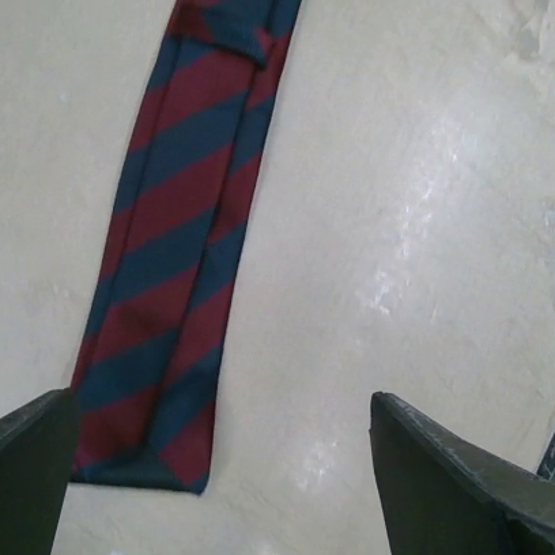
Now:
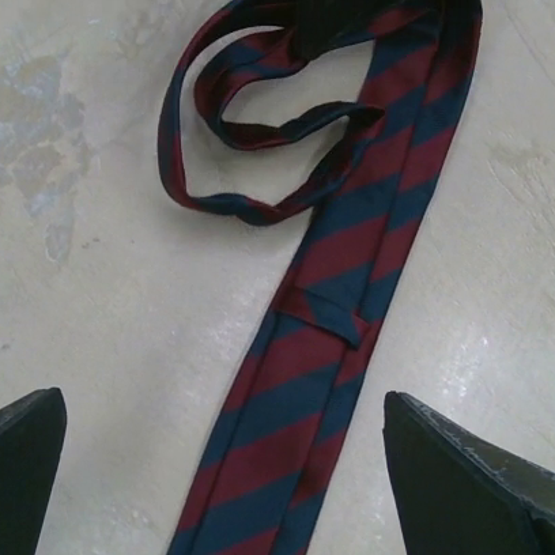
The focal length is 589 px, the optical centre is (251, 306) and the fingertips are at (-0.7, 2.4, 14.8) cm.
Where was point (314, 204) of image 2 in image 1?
out of view
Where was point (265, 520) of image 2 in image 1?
[185, 257]
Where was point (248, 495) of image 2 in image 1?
[164, 234]
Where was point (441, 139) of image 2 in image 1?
out of view
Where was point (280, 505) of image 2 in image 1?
[199, 241]
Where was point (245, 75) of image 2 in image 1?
out of view
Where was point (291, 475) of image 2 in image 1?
[207, 210]
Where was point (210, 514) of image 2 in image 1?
[127, 258]
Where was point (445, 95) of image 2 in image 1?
out of view
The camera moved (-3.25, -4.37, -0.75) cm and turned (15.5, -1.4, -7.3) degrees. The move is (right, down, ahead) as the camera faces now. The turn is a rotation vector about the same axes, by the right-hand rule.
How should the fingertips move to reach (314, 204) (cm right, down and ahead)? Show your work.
Same point in image 1: out of view, so can't triangulate
Estimated depth ~ 30.9 cm
Right of the camera = (x - centre x) * depth / focal length = (314 - 251) * 30.9 / 589 = 3.3 cm
Down from the camera = (y - centre y) * depth / focal length = (204 - 306) * 30.9 / 589 = -5.4 cm
From the fingertips = (right, down, depth) - fingertips = (3.3, -5.4, 30.9) - (-0.7, 2.4, 14.8) = (4.0, -7.8, 16.1) cm
Between the fingers? no
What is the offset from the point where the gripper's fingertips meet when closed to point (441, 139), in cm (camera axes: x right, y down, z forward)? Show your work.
Same point in image 1: out of view, so can't triangulate
Estimated depth ~ 32.1 cm
Right of the camera = (x - centre x) * depth / focal length = (441 - 251) * 32.1 / 589 = 10.4 cm
Down from the camera = (y - centre y) * depth / focal length = (139 - 306) * 32.1 / 589 = -9.1 cm
From the fingertips = (right, down, depth) - fingertips = (10.4, -9.1, 32.1) - (-0.7, 2.4, 14.8) = (11.1, -11.5, 17.3) cm
Between the fingers? no
